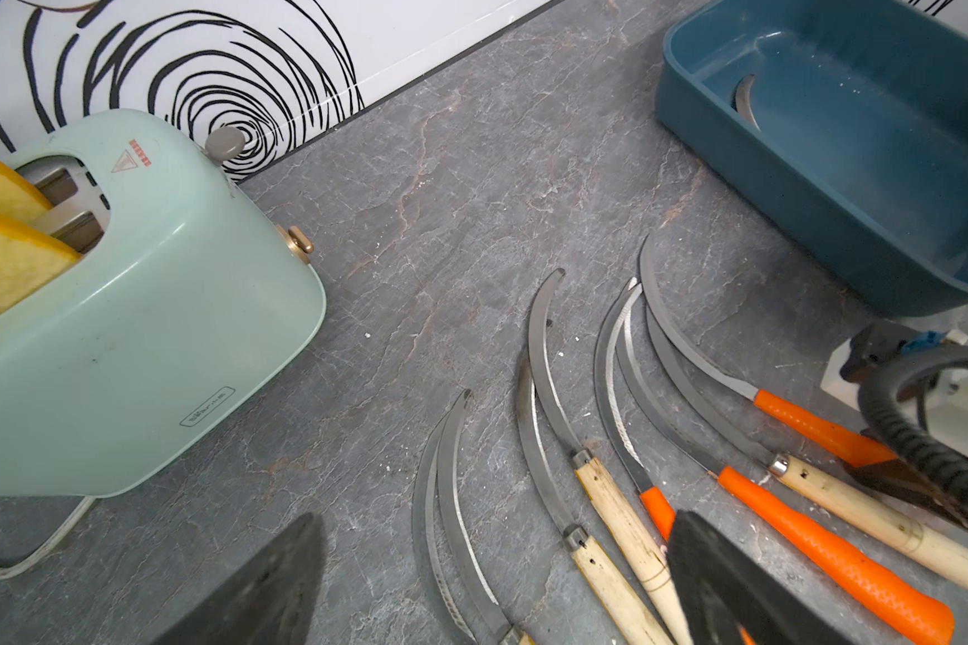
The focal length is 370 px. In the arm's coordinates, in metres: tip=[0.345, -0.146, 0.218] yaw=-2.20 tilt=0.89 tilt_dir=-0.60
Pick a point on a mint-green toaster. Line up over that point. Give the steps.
Mint-green toaster: at (111, 368)
Going straight down, the gripper lands at: (504, 504)
Gap right in the picture: about -0.219 m
Gap up in the picture: about 0.068 m
Picture right, in the arm's axes = (cos(yaw), sin(yaw)) = (cos(-2.20), sin(-2.20)) = (-0.589, -0.808)
Picture up, in the arm's axes = (-sin(yaw), cos(yaw)) = (0.808, -0.589)
Move = gap right * picture right + gap up * picture up = -0.219 * (-0.589, -0.808) + 0.068 * (0.808, -0.589) = (0.184, 0.137) m
New position = tip + move = (0.345, -0.146) + (0.184, 0.137) = (0.529, -0.009) m
Distance to move = sqrt(0.184^2 + 0.137^2) = 0.229 m
Lined up to begin with (within 0.02 m)? 0.229 >= 0.02, so no
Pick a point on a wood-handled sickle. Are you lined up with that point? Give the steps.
Wood-handled sickle: at (630, 535)
Going straight down, the gripper lands at: (504, 504)
Gap right in the picture: about 0.088 m
Gap up in the picture: about -0.017 m
Picture right, in the arm's axes = (cos(yaw), sin(yaw)) = (cos(-2.20), sin(-2.20)) = (-0.589, -0.808)
Picture up, in the arm's axes = (-sin(yaw), cos(yaw)) = (0.808, -0.589)
Move = gap right * picture right + gap up * picture up = 0.088 * (-0.589, -0.808) + (-0.017) * (0.808, -0.589) = (-0.066, -0.061) m
New position = tip + move = (0.345, -0.146) + (-0.066, -0.061) = (0.279, -0.207) m
Distance to move = sqrt((-0.066)^2 + (-0.061)^2) = 0.090 m
Lined up (within 0.02 m)? 0.090 >= 0.02, so no
